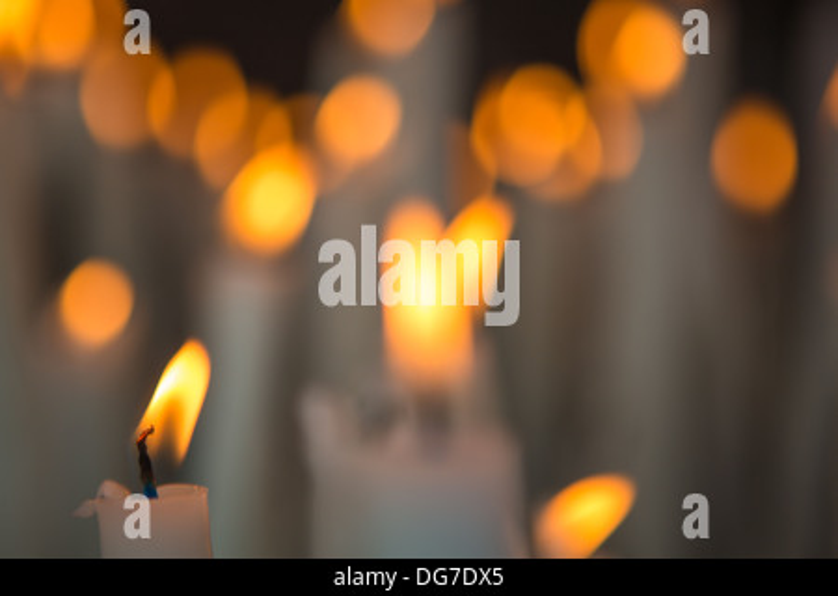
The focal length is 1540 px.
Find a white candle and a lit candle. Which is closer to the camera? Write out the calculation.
White candle: at (166, 500), depth ≈ 29.0 cm
Lit candle: at (254, 358), depth ≈ 39.9 cm
Compare the depths: 29.0 < 39.9
Closer: white candle
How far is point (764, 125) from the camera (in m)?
0.40
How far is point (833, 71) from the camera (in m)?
0.40
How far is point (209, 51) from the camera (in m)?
0.40
